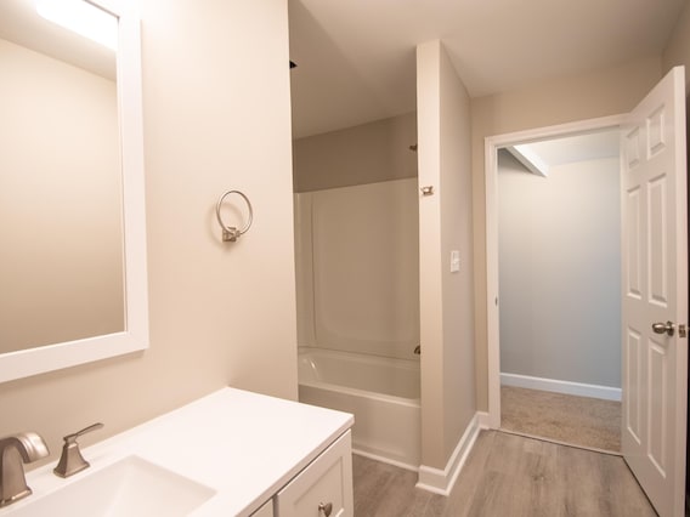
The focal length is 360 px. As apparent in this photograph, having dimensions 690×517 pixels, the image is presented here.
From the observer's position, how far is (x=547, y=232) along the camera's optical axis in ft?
12.2

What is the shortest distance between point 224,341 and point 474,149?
2409mm

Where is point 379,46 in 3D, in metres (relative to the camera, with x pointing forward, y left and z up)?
(2.08, -0.19, 1.20)

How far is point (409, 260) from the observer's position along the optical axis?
297cm

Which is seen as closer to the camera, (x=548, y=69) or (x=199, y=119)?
(x=199, y=119)

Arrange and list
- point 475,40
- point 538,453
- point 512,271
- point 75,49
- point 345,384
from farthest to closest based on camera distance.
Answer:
point 512,271
point 345,384
point 538,453
point 475,40
point 75,49

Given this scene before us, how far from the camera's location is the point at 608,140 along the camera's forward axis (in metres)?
3.15

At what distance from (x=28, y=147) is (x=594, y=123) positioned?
2958mm

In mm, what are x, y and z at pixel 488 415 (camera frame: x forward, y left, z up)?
(2811, -1084, -1192)

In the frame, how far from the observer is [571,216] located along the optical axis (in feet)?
11.9

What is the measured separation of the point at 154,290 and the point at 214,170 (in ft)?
1.43

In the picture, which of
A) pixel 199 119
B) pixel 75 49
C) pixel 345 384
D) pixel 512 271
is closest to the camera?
pixel 75 49

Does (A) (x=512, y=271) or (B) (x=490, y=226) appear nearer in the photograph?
(B) (x=490, y=226)

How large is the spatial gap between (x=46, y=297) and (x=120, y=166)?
359mm

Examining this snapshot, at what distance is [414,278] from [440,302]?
92 centimetres

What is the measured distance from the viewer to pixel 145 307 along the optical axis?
949 millimetres

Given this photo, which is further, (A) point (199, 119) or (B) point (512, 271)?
(B) point (512, 271)

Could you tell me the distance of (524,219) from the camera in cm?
382

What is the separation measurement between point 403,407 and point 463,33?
2.19 m

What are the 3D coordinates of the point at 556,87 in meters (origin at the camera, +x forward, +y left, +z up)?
(2.59, -1.46, 1.18)

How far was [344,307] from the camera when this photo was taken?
3286mm

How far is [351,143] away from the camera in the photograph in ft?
10.9

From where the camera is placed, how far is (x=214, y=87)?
1187 millimetres
